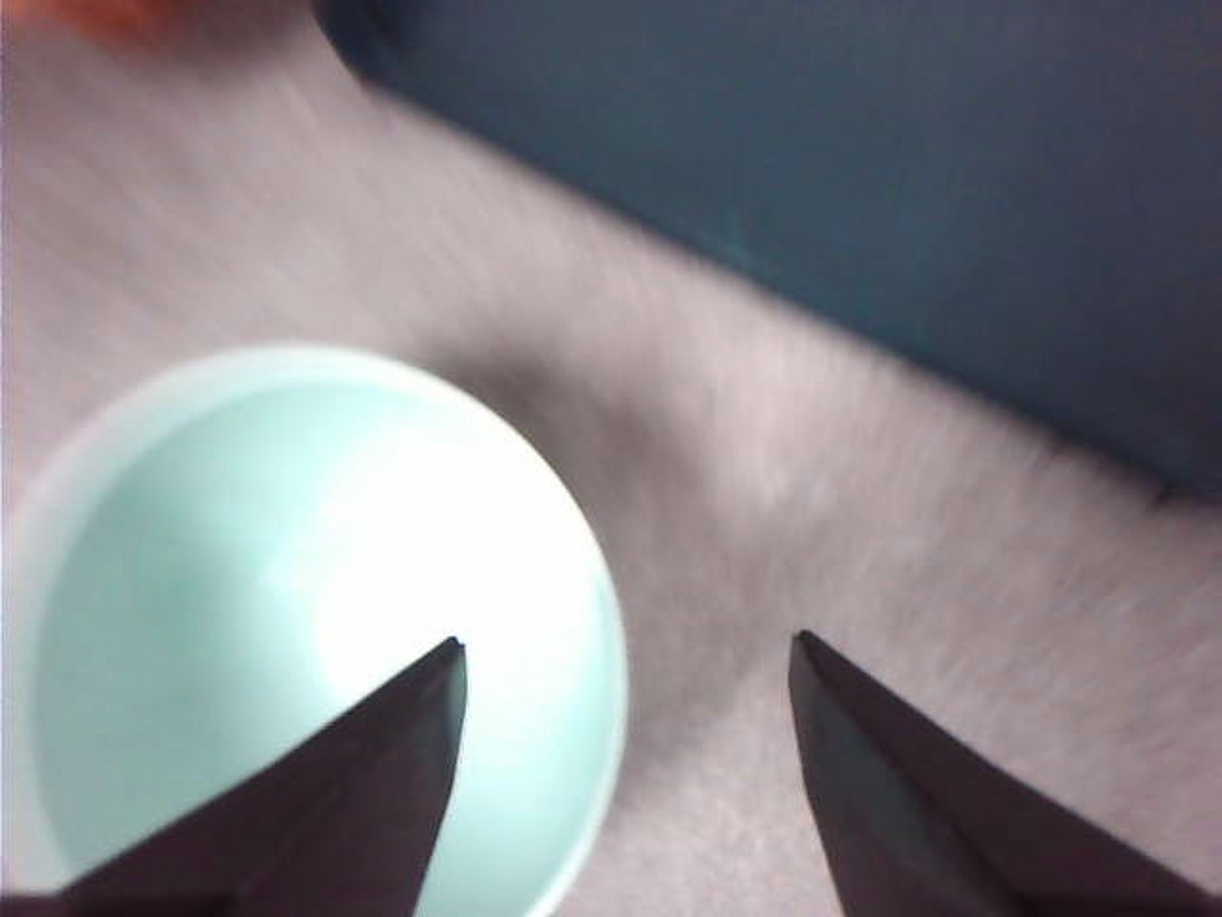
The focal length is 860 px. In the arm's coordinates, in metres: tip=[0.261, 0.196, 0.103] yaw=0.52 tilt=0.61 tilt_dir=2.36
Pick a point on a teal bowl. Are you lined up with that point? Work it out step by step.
Teal bowl: at (277, 520)
Spot straight below the gripper: (690, 657)
Gap right in the picture ≈ -0.095 m
Gap up in the picture ≈ 0.030 m
Picture right, in the arm's axes = (cos(yaw), sin(yaw)) = (cos(0.52), sin(0.52)) = (0.868, 0.497)
Picture up, in the arm's axes = (-sin(yaw), cos(yaw)) = (-0.497, 0.868)
Move = gap right × picture right + gap up × picture up = -0.095 × (0.868, 0.497) + 0.030 × (-0.497, 0.868) = (-0.097, -0.021) m
Target = tip + move = (0.261, 0.196) + (-0.097, -0.021) = (0.164, 0.175) m
Length of the move = √((-0.097)² + (-0.021)²) = 0.099 m
Lined up (within 0.02 m)? 0.099 ≥ 0.02, so no
